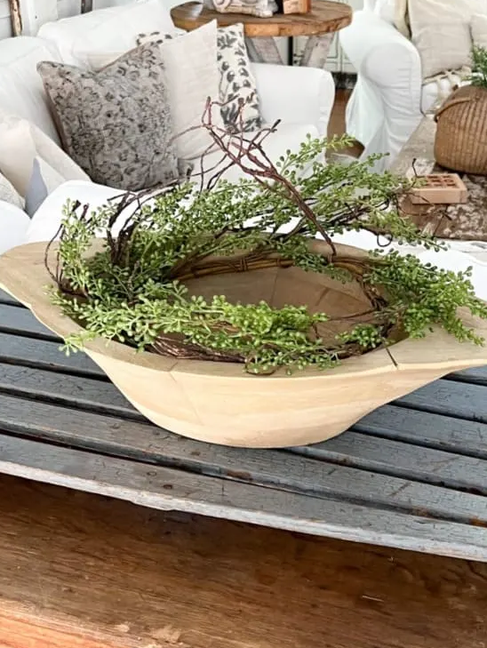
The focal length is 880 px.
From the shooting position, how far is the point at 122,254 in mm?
907

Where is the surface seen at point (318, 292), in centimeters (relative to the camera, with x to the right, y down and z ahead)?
(8, -3, 94)

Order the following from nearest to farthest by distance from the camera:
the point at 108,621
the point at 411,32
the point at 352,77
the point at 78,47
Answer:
the point at 108,621 → the point at 78,47 → the point at 411,32 → the point at 352,77

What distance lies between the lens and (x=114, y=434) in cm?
88

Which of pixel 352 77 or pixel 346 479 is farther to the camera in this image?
pixel 352 77

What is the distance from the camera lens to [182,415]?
0.83 m

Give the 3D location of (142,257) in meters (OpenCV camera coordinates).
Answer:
(-0.10, -0.07, 0.90)

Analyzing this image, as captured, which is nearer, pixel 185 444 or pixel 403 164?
pixel 185 444

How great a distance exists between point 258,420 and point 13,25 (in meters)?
2.31

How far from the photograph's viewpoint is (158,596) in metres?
0.81

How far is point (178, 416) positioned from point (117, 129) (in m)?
1.67

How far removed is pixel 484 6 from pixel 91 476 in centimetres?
394

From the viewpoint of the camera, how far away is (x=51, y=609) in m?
0.79

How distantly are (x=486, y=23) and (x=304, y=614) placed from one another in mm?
3810

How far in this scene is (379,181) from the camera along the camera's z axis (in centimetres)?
93

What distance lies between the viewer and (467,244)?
1705 millimetres

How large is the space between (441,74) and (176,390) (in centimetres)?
364

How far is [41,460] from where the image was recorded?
2.76ft

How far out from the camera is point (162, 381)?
0.77m

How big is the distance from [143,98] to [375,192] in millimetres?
1666

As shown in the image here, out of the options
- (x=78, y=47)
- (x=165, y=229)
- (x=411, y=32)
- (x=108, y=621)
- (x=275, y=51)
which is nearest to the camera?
(x=108, y=621)

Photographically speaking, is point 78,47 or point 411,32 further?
point 411,32

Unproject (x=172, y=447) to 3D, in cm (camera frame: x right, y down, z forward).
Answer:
(-7, 12, 86)
